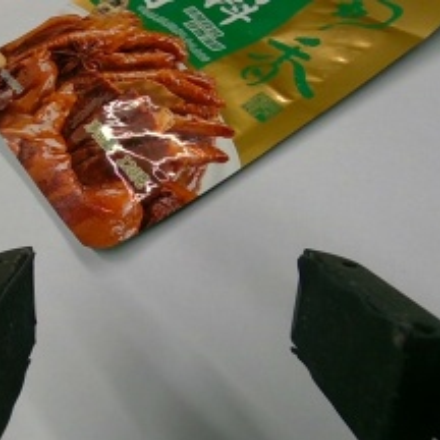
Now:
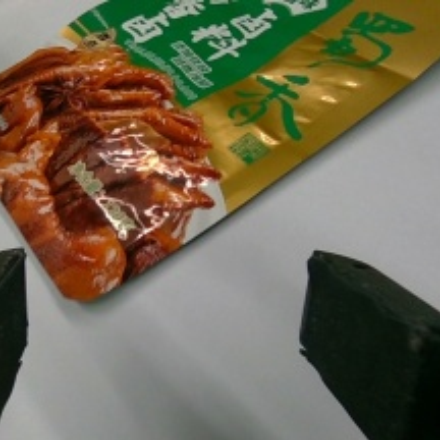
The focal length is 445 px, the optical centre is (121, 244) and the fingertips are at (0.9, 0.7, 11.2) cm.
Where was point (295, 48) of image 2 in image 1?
[307, 11]
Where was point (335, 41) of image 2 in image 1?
[346, 4]
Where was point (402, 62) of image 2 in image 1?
[413, 22]
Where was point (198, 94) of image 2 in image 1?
[211, 57]
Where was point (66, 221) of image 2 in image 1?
[83, 176]
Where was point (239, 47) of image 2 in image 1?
[250, 13]
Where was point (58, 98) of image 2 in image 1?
[72, 62]
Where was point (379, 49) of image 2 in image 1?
[391, 11]
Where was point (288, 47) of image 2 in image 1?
[299, 11]
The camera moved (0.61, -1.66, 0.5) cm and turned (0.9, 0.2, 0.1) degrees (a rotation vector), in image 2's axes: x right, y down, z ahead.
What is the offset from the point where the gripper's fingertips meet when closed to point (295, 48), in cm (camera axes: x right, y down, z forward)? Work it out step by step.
In image 1: (307, 11)
Lens distortion: small
Without the rotation = (307, 11) rotated by (-0.9, -0.2, -0.1) degrees = (303, 20)
Parallax in y = 20 - 48 = -28 px
Pixels from centre = 20 - 244 = -224 px
Depth = (focal length × move down - pixels from centre × move ahead) / parallax = (445 × (-1.66) - (-224) × 0.5) / (-28) = (-738.7 - (-112)) / (-28) = -626.7 / (-28) = 22.4 cm
Right of the camera ≈ 8.9 cm
Down from the camera ≈ -10.0 cm
From the fingertips = (right, down, depth) - fingertips = (8.9, -10.0, 22.4) - (0.9, 0.7, 11.2) = (8.0, -10.7, 11.2) cm
Between the fingers? no
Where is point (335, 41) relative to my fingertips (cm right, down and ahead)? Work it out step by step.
In image 1: (346, 4)
Lens distortion: small
Without the rotation = (346, 4) rotated by (-0.9, -0.2, -0.1) degrees = (342, 13)
Parallax in y = 13 - 41 = -28 px
Pixels from centre = 13 - 244 = -231 px
Depth = (focal length × move down - pixels from centre × move ahead) / parallax = (445 × (-1.66) - (-231) × 0.5) / (-28) = (-738.7 - (-115.5)) / (-28) = -623.2 / (-28) = 22.3 cm
Right of the camera = (x - centre x) × depth / focal length = (335 - 121) × 22.3 / 445 = 10.7 cm
Down from the camera = (y - centre y) × depth / focal length = (41 - 244) × 22.3 / 445 = -10.2 cm
From the fingertips = (right, down, depth) - fingertips = (10.7, -10.2, 22.3) - (0.9, 0.7, 11.2) = (9.8, -10.9, 11.1) cm
Between the fingers? no
